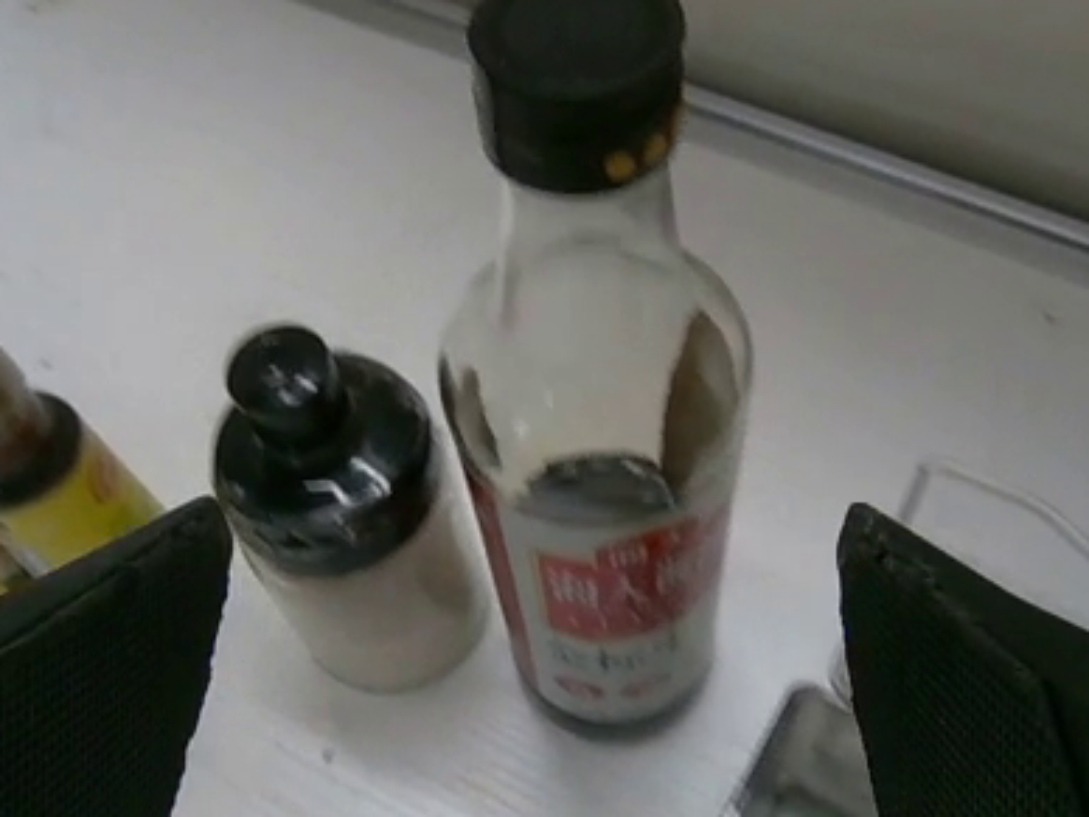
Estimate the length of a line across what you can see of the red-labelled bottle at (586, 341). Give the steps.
Physical span ≈ 6.2 cm
Edge pixels: (446, 329), (751, 355)
Apparent span = √((751 - 446)² + (355 - 329)²) = 306 px
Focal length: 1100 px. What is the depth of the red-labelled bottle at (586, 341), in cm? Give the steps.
Depth = focal length · physical span / apparent span = 1100 · 6.2 / 306 = 22.3 cm
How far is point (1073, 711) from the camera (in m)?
0.081
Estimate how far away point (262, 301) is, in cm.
44.9
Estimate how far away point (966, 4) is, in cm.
43.2
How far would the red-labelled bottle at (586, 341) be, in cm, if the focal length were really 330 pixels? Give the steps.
Depth = focal length · physical span / apparent span = 330 · 6.2 / 306 = 6.7 cm
